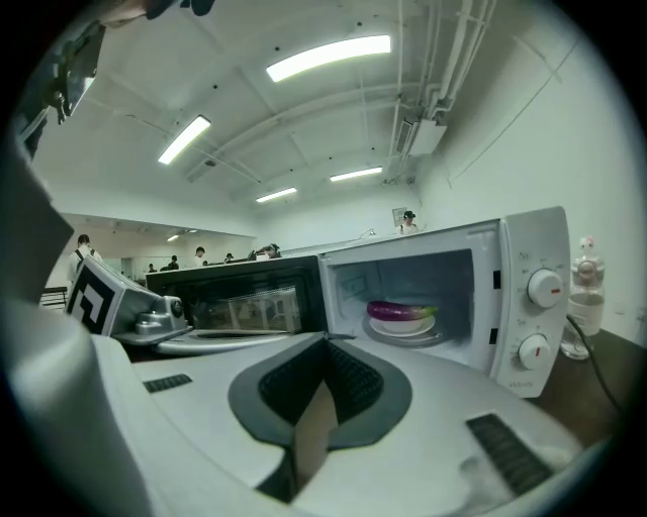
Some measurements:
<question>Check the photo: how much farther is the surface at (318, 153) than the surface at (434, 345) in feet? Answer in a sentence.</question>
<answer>How much farther the surface at (318, 153) is than the surface at (434, 345) from the camera: 9.7 ft.</answer>
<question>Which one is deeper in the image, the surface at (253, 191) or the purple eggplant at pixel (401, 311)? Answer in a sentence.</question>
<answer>Given the purple eggplant at pixel (401, 311) and the surface at (253, 191), the farther one from the lens is the surface at (253, 191).</answer>
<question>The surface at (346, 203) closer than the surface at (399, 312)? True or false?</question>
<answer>false</answer>
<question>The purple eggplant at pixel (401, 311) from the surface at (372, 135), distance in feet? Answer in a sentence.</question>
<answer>Measured in 3D, the distance from the purple eggplant at pixel (401, 311) to the surface at (372, 135) is 12.0 ft.</answer>
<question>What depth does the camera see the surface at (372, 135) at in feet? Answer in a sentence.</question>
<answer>The distance from the camera to the surface at (372, 135) comes out to 8.8 ft.</answer>
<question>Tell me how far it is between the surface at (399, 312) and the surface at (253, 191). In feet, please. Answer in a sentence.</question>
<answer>In the real scene, the surface at (399, 312) and the surface at (253, 191) are separated by 16.7 ft, point to point.</answer>
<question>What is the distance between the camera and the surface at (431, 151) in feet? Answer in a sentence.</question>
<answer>Relative to the camera, the surface at (431, 151) sits at a depth of 7.8 ft.</answer>
